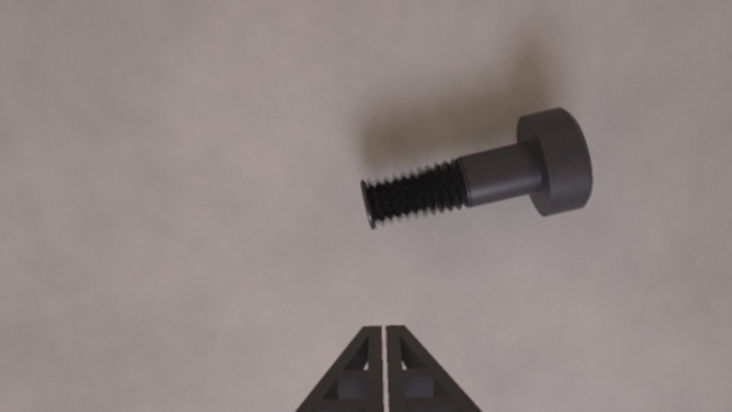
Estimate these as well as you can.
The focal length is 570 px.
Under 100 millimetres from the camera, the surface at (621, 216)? No
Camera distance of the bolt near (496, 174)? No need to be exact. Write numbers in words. Two hundred millimetres
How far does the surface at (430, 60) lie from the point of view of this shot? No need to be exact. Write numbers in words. Two hundred twenty millimetres
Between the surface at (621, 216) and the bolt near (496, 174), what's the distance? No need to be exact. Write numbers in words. Sixty-nine millimetres
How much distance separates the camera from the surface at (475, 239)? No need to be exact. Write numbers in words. Two hundred thirty-five millimetres
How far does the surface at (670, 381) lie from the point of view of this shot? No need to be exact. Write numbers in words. Two hundred forty-eight millimetres
